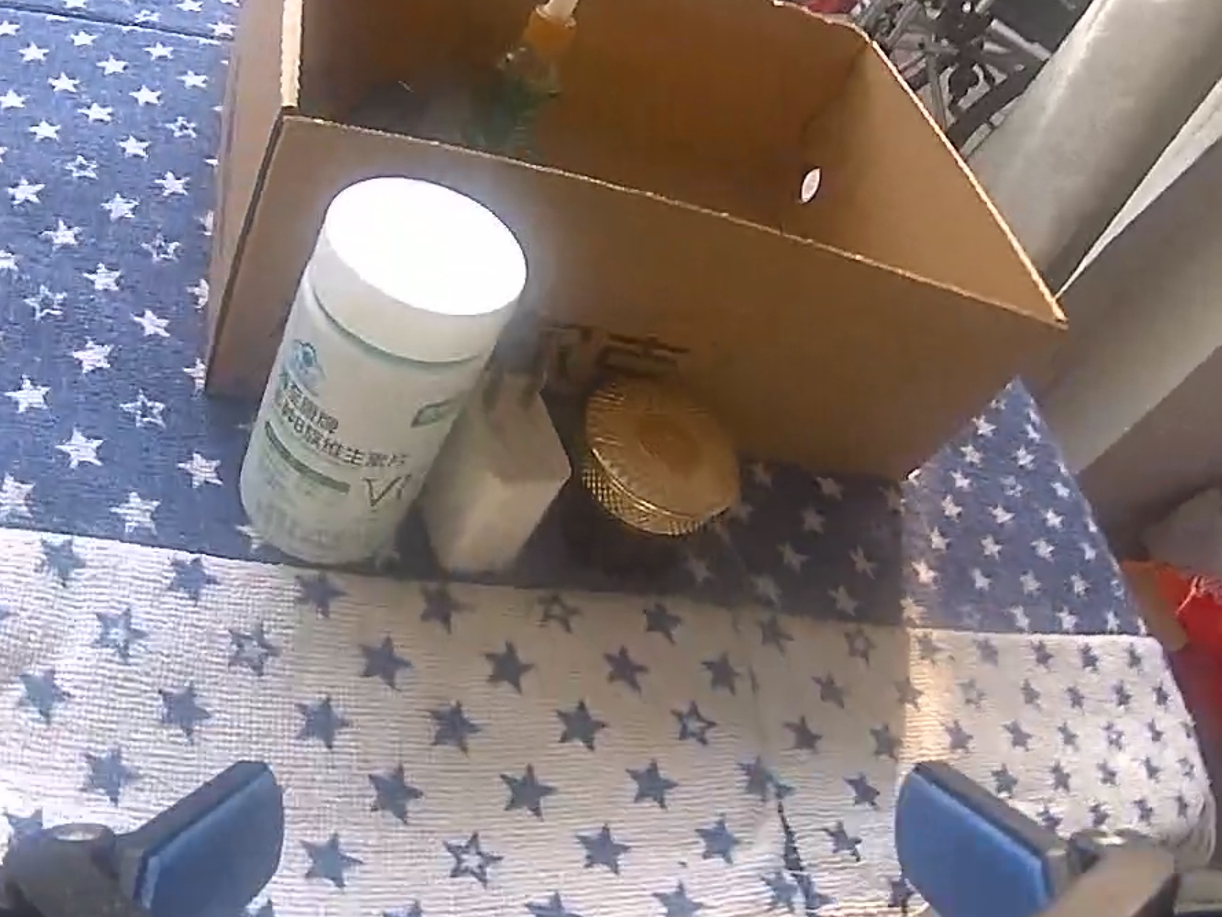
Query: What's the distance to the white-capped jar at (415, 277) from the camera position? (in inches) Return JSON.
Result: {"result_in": 9}
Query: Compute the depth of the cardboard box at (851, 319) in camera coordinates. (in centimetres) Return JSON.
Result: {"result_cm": 35}
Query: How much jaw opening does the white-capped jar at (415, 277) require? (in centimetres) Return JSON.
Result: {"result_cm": 5}
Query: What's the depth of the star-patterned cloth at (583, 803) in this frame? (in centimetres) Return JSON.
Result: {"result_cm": 30}
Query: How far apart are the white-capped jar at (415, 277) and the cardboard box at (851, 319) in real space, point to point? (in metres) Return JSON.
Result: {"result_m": 0.17}
